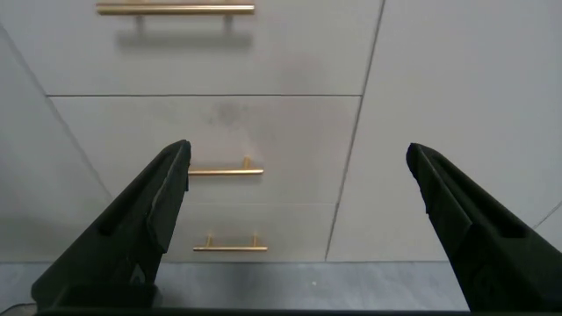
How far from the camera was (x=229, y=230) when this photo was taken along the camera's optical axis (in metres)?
0.60

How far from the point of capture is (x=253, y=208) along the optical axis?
1.781ft

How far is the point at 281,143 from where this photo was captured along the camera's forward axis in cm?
42.1

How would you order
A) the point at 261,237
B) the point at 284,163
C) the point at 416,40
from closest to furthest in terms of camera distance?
1. the point at 416,40
2. the point at 284,163
3. the point at 261,237

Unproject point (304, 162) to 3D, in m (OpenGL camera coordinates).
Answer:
(0.039, -0.008, -0.454)

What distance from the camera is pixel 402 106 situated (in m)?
0.38

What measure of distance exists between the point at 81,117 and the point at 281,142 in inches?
10.42

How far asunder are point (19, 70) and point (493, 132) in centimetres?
61.9

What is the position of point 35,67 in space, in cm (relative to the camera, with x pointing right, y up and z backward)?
(-27.0, 10.1, -31.7)

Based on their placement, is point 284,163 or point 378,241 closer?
point 284,163

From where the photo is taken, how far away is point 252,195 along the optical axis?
1.678ft

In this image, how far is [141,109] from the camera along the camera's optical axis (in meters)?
0.36

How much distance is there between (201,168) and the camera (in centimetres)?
45.0

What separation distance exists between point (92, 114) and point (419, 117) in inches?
17.00

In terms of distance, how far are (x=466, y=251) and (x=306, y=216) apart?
488 mm

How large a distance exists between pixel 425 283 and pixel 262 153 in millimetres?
557

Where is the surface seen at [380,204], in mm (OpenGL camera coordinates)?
(194, -90, -553)

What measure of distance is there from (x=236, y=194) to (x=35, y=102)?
0.30 m

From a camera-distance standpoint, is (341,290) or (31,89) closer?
(31,89)

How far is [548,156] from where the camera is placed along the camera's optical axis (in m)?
0.47

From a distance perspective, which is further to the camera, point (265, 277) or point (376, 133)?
point (265, 277)

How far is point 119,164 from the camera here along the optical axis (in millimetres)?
438

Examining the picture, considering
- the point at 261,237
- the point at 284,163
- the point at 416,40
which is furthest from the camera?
the point at 261,237
